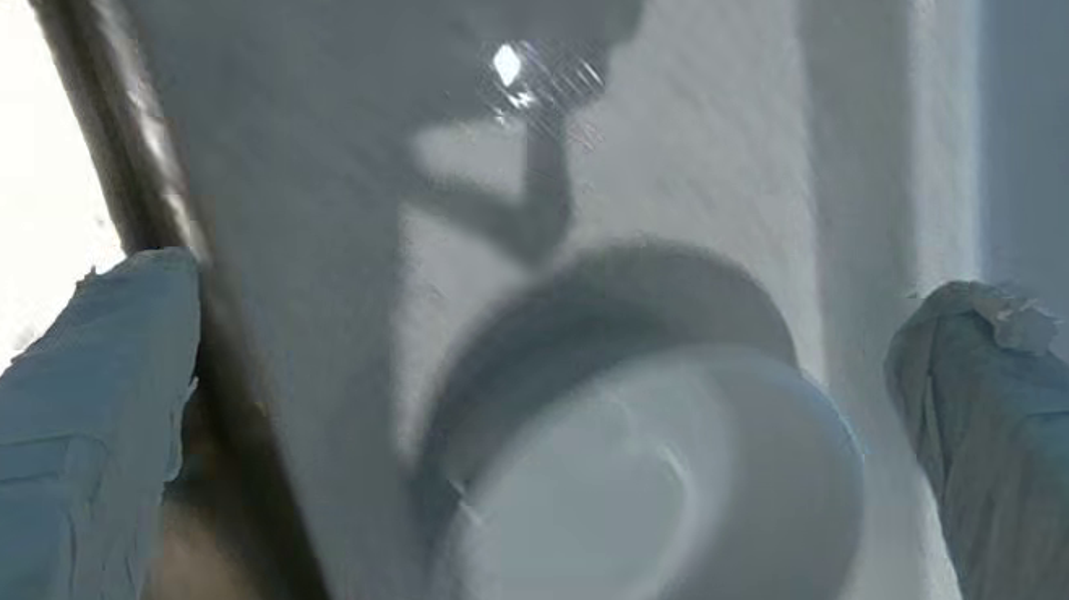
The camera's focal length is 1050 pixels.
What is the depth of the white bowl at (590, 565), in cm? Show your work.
True span ≈ 12.6 cm
Edge pixels: (434, 592), (861, 519)
Span in pixels = √((861 - 434)² + (592 - 519)²) = 433 px
Distance from the camera = focal length × true span / span in pixels = 1050 × 12.6 / 433 = 30.6 cm
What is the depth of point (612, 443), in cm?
30.3
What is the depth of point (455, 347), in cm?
27.6
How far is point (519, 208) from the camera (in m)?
0.27
